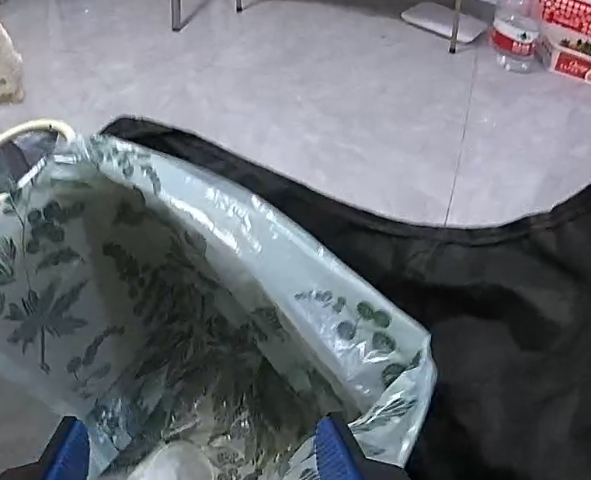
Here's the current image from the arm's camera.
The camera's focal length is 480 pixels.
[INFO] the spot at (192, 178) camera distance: 20.1 cm.
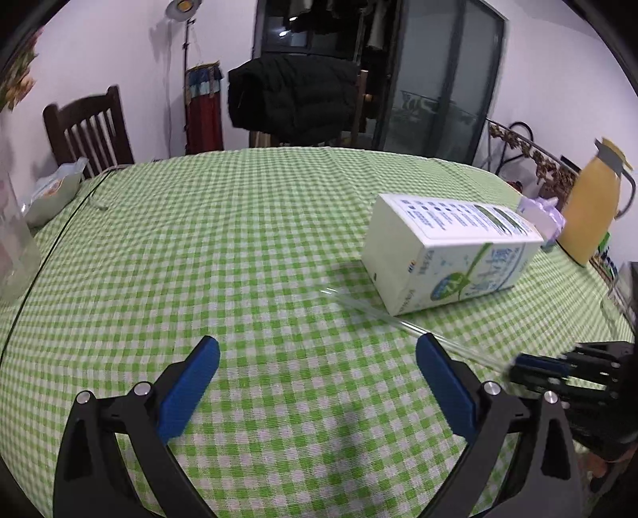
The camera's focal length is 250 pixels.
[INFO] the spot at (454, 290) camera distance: 18.3 cm.
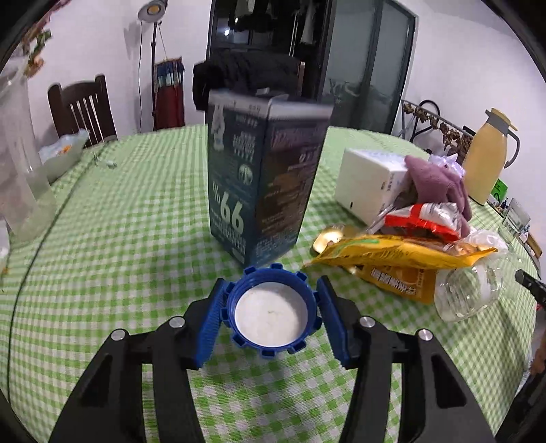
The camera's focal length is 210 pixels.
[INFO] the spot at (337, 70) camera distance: 157.7 cm.
